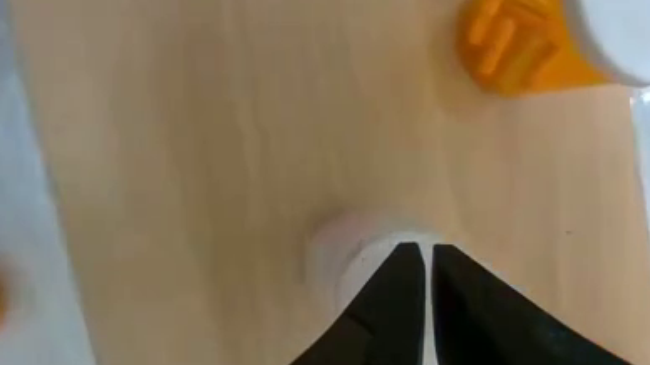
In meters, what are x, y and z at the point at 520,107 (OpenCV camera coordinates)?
(0.069, -0.026, 0.186)

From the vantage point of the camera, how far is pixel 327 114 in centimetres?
17.2

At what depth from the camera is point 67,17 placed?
15.6 centimetres

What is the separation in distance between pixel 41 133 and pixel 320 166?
0.255 ft

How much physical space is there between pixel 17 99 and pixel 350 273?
212mm

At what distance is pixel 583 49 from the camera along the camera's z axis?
116 millimetres

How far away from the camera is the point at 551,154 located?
7.43 inches

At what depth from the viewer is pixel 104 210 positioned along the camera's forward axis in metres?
0.159

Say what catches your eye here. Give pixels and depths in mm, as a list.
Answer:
- orange bottle (608,12): 114 mm

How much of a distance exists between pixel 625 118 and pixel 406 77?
0.089m

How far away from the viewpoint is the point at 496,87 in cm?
17.6

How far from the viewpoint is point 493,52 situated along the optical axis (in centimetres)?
16.8

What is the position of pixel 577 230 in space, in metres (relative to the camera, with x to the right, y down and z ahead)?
(0.094, 0.018, 0.191)

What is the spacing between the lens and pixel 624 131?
0.637ft

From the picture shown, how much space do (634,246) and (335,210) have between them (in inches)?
4.68

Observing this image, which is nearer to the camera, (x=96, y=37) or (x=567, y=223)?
(x=96, y=37)

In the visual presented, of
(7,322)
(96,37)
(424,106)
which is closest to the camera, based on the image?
(96,37)
